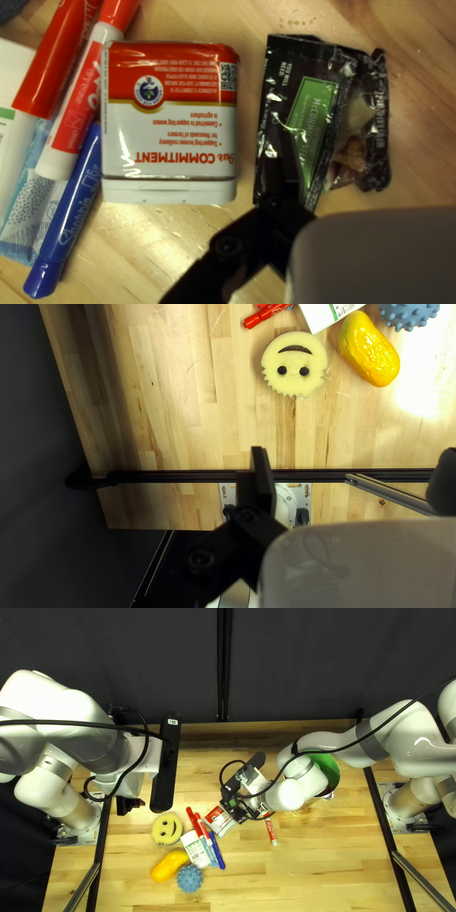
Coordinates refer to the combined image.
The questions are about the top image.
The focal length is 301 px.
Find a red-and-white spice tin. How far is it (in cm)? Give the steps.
Location: (171, 122)
Edge pixels: (168, 203), (171, 43)
Apparent span = √((171 − 168)² + (203 − 43)²) = 160 px
Real span ≈ 7.9 cm
Distance from the camera = focal length × real span ÷ apparent span = 301 × 7.9 ÷ 160 = 14.9 cm
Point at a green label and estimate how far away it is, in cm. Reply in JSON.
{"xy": [312, 122], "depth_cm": 17.4}
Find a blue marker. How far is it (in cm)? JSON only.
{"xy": [69, 226], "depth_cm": 18.4}
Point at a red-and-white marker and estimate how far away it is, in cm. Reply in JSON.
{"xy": [74, 107], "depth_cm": 16.8}
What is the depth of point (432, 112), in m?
0.193
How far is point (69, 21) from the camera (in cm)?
16.2
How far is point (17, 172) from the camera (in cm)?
17.5
